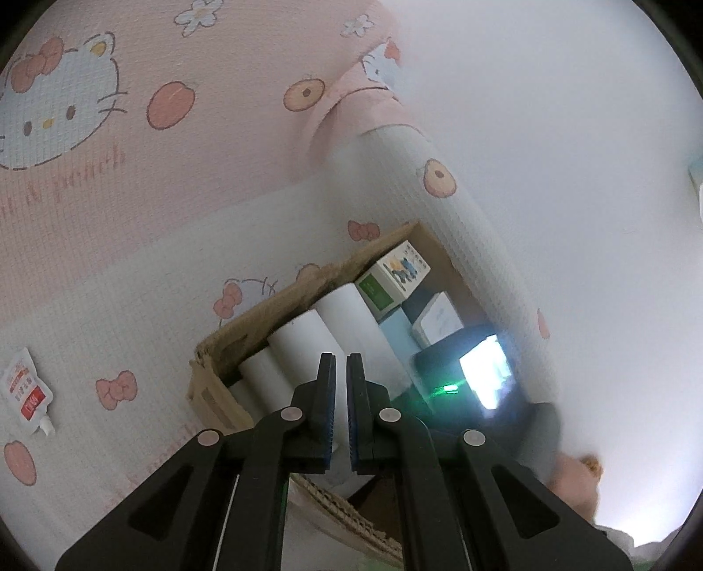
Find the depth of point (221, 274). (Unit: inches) approximately 13.6 inches
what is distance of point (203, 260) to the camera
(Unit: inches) approximately 13.3 inches
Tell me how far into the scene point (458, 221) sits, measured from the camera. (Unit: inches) approximately 14.3 inches
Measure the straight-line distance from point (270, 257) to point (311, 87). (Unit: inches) approximately 11.8 inches
